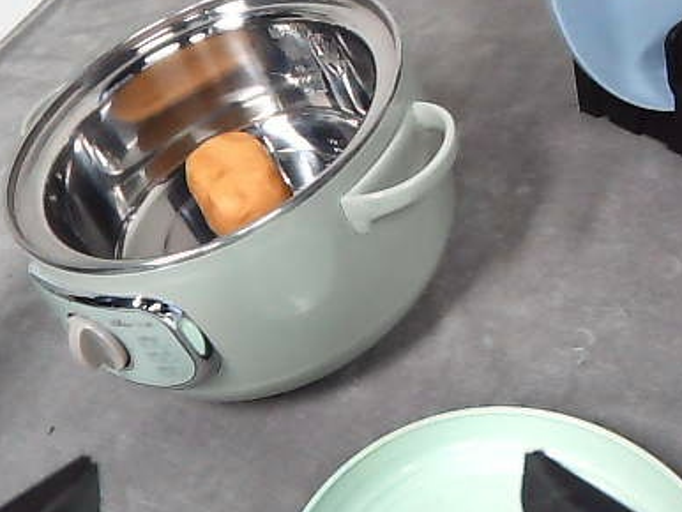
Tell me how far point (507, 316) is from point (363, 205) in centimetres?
12.8

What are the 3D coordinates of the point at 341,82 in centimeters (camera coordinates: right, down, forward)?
(0.0, -10.6, 49.1)

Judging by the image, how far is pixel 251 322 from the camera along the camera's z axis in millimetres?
390

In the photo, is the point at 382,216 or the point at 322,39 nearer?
the point at 382,216

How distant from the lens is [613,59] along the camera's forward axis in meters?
0.476

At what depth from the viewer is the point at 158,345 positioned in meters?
0.396

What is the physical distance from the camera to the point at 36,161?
484mm

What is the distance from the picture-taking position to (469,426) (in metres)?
0.386

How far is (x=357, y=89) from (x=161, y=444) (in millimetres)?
241

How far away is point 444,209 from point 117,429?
24.1cm

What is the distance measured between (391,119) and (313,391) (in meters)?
0.164

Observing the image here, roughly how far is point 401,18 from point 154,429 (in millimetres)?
411

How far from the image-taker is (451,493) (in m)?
0.380

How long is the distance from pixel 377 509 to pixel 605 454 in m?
0.108

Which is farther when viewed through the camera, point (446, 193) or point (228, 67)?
point (228, 67)

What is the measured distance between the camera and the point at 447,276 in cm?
48.5

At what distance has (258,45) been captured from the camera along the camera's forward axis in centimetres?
51.5

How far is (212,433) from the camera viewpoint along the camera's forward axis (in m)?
0.461

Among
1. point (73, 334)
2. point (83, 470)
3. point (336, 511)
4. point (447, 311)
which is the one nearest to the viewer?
point (83, 470)

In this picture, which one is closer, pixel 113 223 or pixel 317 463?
pixel 317 463

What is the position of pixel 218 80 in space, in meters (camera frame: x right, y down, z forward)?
(-0.082, -0.117, 0.535)

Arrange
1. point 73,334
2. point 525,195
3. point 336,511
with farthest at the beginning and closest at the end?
1. point 525,195
2. point 73,334
3. point 336,511

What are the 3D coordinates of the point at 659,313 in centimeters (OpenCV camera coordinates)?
(16.5, 3.0, 42.2)
